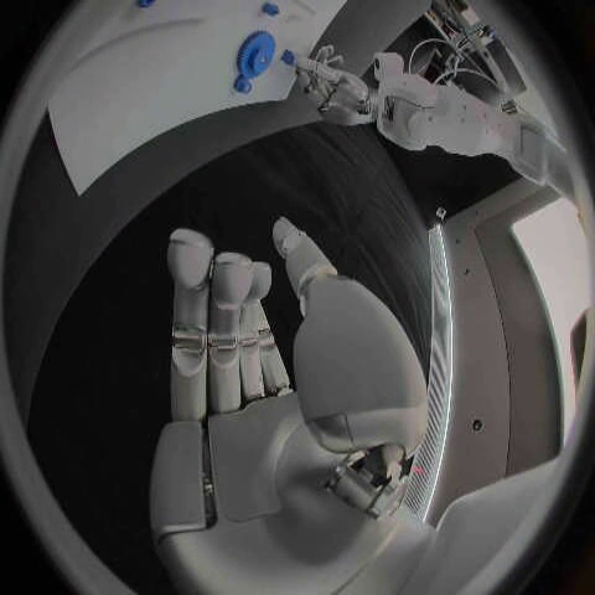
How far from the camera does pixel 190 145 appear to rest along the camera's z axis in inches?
7.89

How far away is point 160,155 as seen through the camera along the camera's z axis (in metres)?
0.163

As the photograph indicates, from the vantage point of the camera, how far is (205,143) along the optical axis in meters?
0.224
